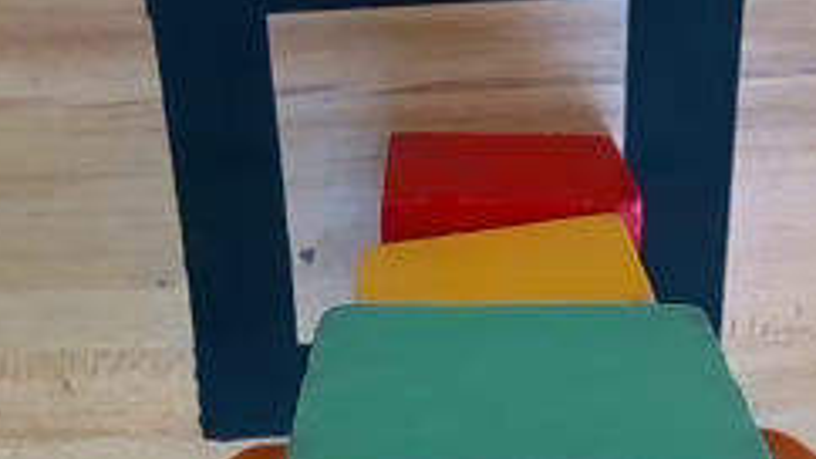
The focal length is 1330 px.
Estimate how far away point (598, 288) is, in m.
0.175
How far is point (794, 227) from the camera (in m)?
0.247
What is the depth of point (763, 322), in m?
0.256
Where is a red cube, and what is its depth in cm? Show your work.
Position in the image: (450, 180)
Edge pixels: (386, 186), (639, 190)
Size in pixels = sqrt((639 - 386)^2 + (190 - 186)^2) = 253 px
Actual size: about 4.0 cm
Depth = focal length * actual size / size in pixels = 1330 * 4.0 / 253 = 21.0 cm
